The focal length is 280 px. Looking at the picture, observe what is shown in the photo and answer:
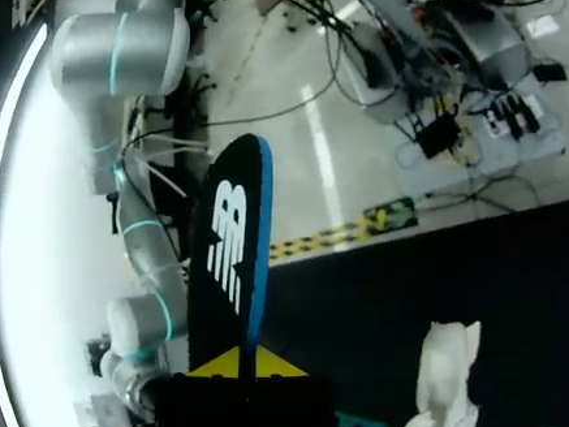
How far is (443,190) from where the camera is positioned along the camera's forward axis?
3.396 ft

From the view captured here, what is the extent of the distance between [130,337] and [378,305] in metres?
0.46

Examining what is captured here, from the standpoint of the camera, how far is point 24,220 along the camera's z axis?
191.7 cm

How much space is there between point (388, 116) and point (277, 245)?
1.21 meters

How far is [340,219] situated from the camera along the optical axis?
1.55 m

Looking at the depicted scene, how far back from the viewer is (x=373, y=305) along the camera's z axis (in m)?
0.51

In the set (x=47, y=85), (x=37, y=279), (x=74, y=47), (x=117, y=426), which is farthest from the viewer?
(x=47, y=85)

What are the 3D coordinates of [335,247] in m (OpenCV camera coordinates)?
(0.295, 0.194, 1.562)

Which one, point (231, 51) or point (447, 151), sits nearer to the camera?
point (447, 151)

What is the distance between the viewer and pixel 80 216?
7.644ft

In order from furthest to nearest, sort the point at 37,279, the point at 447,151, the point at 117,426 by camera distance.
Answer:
the point at 37,279 → the point at 117,426 → the point at 447,151

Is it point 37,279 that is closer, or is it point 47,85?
point 37,279

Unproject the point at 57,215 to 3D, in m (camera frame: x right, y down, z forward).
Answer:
(-2.360, -0.055, 2.178)

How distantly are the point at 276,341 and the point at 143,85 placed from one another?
0.71m

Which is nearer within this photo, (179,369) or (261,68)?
(261,68)

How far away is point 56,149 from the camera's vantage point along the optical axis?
228.9cm

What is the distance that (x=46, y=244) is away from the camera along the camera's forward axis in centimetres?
203.0

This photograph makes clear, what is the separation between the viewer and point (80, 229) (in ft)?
7.56

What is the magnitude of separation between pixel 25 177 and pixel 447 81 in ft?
11.95

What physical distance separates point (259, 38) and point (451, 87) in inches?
77.58

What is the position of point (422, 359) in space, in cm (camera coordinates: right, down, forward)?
(22.3, 21.7, 34.5)

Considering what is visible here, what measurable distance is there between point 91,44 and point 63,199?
293.5 cm

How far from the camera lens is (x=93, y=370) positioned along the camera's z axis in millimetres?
1838
